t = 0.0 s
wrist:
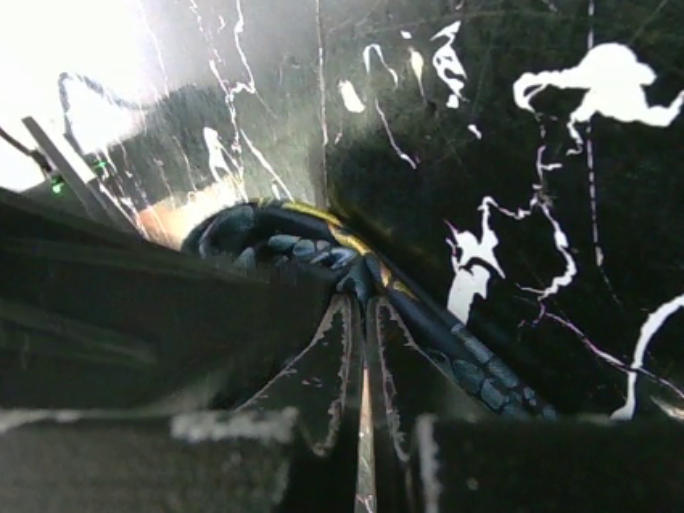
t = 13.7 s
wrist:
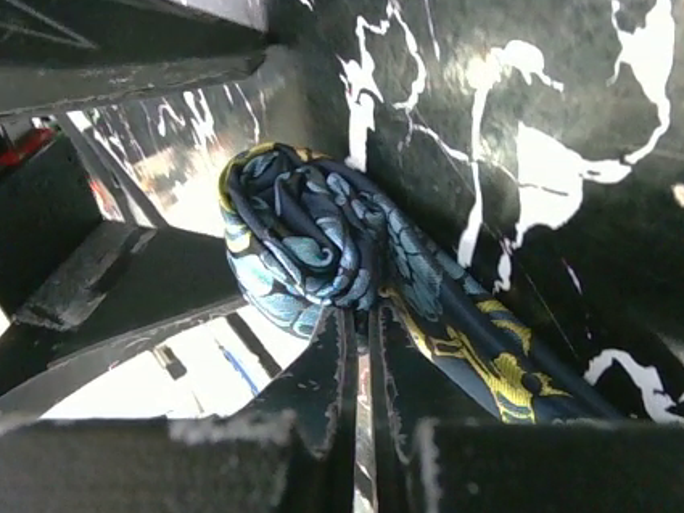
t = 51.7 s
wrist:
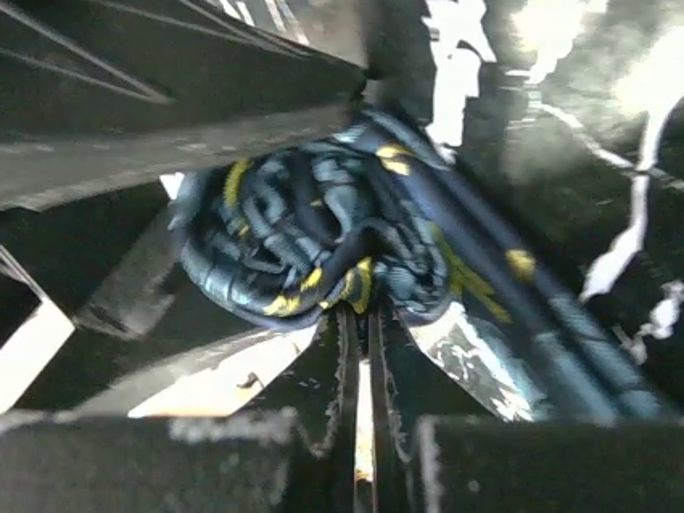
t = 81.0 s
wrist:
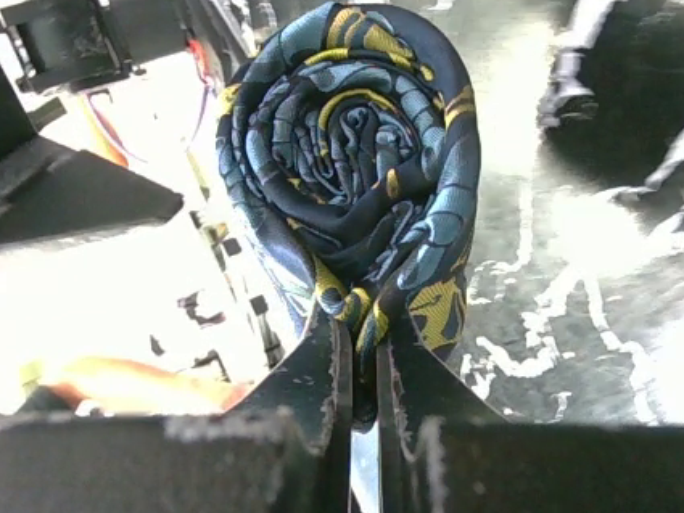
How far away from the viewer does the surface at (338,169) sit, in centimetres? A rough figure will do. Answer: 14 centimeters
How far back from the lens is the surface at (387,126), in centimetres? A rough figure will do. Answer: 14 centimeters
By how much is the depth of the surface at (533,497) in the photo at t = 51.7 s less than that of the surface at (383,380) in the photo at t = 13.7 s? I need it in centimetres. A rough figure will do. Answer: 6 centimeters
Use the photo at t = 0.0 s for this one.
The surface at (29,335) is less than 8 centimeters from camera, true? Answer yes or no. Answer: No
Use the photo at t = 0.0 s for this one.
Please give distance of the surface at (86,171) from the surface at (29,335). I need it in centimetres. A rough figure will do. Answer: 39 centimeters
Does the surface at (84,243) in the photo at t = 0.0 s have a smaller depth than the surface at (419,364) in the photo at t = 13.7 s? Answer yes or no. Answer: No
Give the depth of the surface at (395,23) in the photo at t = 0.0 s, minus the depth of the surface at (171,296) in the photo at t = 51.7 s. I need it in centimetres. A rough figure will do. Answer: -8 centimeters
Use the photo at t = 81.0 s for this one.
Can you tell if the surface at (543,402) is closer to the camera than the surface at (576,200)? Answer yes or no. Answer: No
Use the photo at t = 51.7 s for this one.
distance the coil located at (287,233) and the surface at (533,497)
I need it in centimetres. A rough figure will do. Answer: 11 centimeters
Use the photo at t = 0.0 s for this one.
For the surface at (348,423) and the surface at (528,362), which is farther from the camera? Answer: The surface at (528,362)
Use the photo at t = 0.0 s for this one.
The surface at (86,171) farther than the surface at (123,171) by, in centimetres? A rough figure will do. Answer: 12 centimeters
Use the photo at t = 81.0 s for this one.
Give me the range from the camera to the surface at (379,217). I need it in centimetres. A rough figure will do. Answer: 13 centimeters
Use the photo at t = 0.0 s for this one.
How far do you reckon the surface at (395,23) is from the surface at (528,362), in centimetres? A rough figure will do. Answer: 7 centimeters
